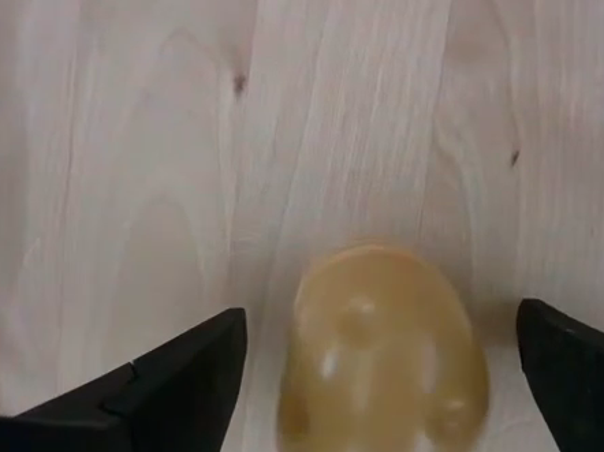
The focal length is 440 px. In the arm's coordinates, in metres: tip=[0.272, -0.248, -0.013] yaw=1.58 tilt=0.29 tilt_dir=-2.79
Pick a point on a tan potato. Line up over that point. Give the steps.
Tan potato: at (383, 362)
Spot straight below the gripper: (371, 327)
Gap right in the image ≈ 0.003 m
Gap up in the image ≈ -0.004 m
Image right, in the arm's axes = (cos(yaw), sin(yaw)) = (cos(1.58), sin(1.58)) = (-0.009, 1.000)
Image up, in the arm's axes = (-sin(yaw), cos(yaw)) = (-1.000, -0.009)
Move = gap right × image right + gap up × image up = 0.003 × (-0.009, 1.000) + (-0.004) × (-1.000, -0.009) = (0.004, 0.003) m
Target = tip + move = (0.272, -0.248) + (0.004, 0.003) = (0.276, -0.245) m
Length of the move = √(0.004² + 0.003²) = 0.005 m
Lined up to begin with (within 0.02 m)? 0.005 < 0.02, so yes
